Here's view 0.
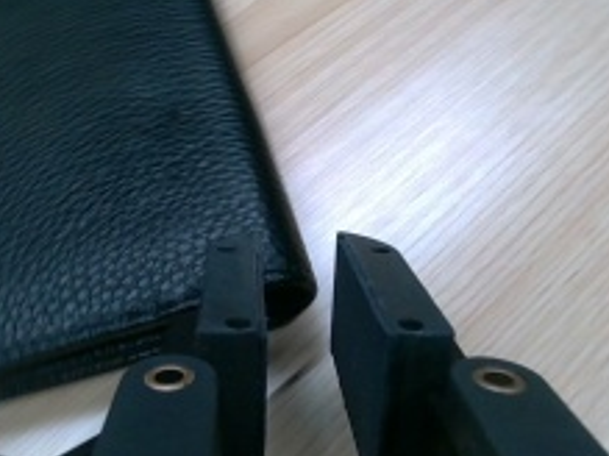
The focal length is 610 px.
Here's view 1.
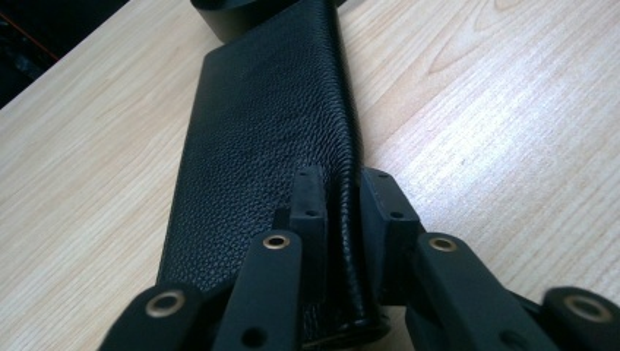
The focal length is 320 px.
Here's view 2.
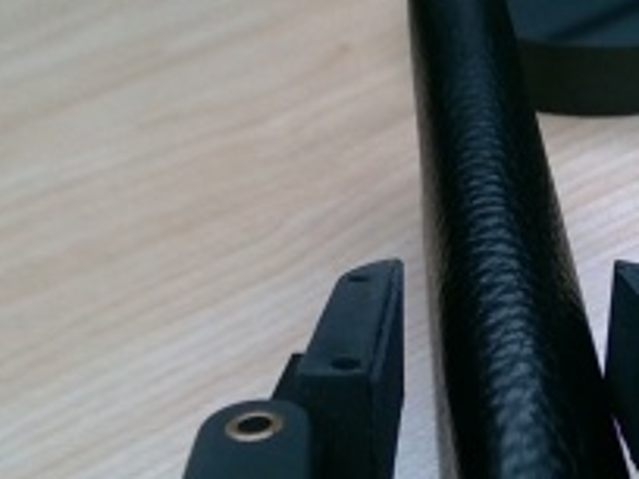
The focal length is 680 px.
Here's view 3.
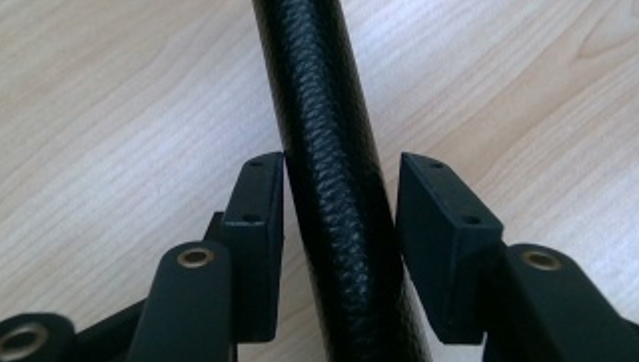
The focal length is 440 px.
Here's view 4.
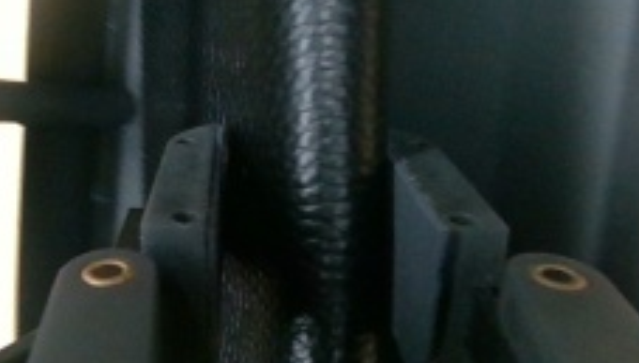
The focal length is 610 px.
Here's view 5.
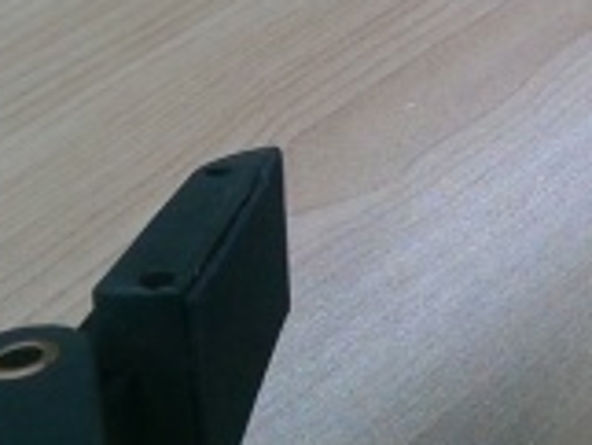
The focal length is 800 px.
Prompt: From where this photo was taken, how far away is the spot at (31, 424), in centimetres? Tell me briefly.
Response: It's about 6.4 centimeters away.

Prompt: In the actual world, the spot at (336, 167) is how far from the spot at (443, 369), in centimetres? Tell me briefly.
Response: Around 4.8 centimeters.

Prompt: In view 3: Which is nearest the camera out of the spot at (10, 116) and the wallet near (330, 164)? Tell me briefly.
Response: Closer: the wallet near (330, 164)

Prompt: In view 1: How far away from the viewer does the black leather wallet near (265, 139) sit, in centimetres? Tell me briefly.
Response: Around 14.8 centimeters.

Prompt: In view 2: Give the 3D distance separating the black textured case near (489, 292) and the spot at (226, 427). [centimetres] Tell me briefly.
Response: Just about 4.2 centimeters.

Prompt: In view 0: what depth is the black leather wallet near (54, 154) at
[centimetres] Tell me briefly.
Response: Approximately 13.7 centimeters.

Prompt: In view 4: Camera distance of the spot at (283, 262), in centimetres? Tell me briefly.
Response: Around 9.6 centimeters.

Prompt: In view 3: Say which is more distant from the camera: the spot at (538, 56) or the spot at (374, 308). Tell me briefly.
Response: The more distant is the spot at (538, 56).

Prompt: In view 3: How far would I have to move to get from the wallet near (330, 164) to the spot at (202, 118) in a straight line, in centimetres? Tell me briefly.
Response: I get 11.3 centimeters.

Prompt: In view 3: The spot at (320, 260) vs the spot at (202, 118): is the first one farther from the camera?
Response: no

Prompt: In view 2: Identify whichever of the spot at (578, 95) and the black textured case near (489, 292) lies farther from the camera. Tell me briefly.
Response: It's the spot at (578, 95).

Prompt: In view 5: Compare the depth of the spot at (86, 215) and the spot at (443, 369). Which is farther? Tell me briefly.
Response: The spot at (86, 215) sits farther back.

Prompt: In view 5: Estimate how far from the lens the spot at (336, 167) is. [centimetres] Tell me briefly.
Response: About 16.0 centimeters from the camera.

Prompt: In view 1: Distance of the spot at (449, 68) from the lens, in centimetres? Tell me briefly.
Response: The camera is 14.8 centimeters from the spot at (449, 68).

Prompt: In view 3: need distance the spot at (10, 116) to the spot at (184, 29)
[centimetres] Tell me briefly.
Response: Straight line: 9.4 centimeters.

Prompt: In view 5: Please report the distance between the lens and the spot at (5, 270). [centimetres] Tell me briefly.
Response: Maybe 16.2 centimeters.

